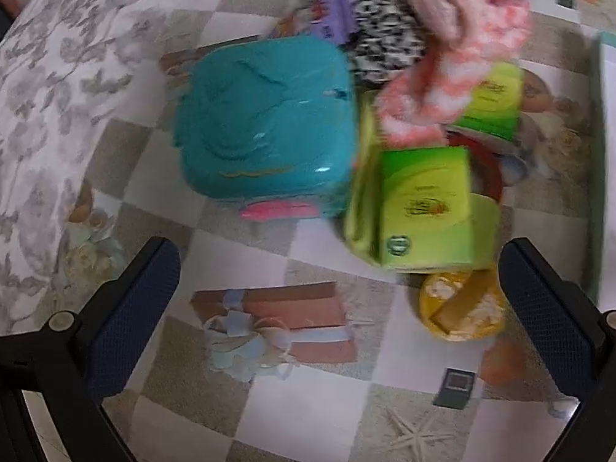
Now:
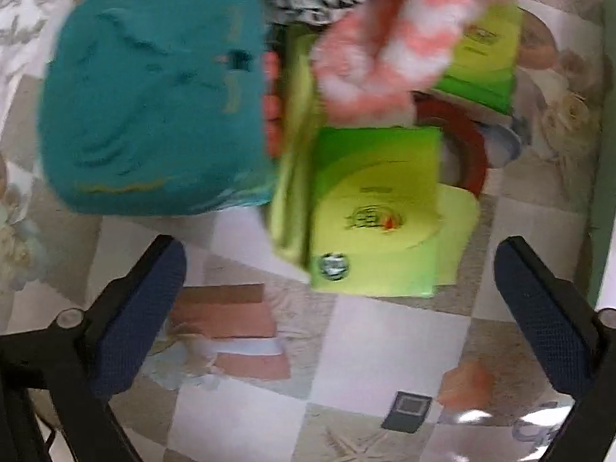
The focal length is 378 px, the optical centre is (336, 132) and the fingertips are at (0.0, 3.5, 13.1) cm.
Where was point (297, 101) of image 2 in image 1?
[365, 135]
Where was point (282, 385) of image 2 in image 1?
[349, 368]
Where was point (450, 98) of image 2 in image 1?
[472, 134]
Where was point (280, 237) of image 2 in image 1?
[353, 234]
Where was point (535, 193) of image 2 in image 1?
[542, 204]
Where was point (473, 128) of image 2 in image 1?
[491, 156]
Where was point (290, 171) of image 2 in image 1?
[361, 185]
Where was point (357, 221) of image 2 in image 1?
[415, 210]
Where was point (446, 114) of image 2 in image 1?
[470, 145]
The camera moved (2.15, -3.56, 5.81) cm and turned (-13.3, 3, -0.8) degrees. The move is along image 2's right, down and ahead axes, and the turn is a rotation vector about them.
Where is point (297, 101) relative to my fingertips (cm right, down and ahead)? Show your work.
In image 1: (365, 135)
Lens distortion: small
With the camera's turn undone = (365, 135) rotated by (13.3, -3, 0.8) degrees = (346, 46)
Disparity in y = 46 - 101 = -55 px
Pixels from centre = 46 - 132 = -86 px
Depth = (focal length * move down - pixels from centre * move ahead) / disparity = (378 * (-3.56) - (-86) * 5.81) / (-55) = (-1345.68 - (-499.66)) / (-55) = -846.02 / (-55) = 15.4 cm
Right of the camera = (x - centre x) * depth / focal length = (297 - 336) * 15.4 / 378 = -1.6 cm
Down from the camera = (y - centre y) * depth / focal length = (101 - 132) * 15.4 / 378 = -1.3 cm
Offset = (right, down, depth) - fingertips = (-1.6, -1.3, 15.4) - (0.0, 3.5, 13.1) = (-1.6, -4.8, 2.3) cm
Between the fingers? no
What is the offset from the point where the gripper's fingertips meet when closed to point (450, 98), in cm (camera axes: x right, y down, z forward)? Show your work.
In image 1: (472, 134)
Lens distortion: small
With the camera's turn undone = (472, 134) rotated by (13.3, -3, 0.8) degrees = (454, 47)
Disparity in y = 47 - 98 = -51 px
Pixels from centre = 47 - 132 = -85 px
Depth = (focal length * move down - pixels from centre * move ahead) / disparity = (378 * (-3.56) - (-85) * 5.81) / (-51) = (-1345.68 - (-493.85)) / (-51) = -851.83 / (-51) = 16.7 cm
Right of the camera ~ 5.2 cm
Down from the camera ~ -1.6 cm
Offset = (right, down, depth) - fingertips = (5.2, -1.6, 16.7) - (0.0, 3.5, 13.1) = (5.2, -5.1, 3.6) cm
Between the fingers? no
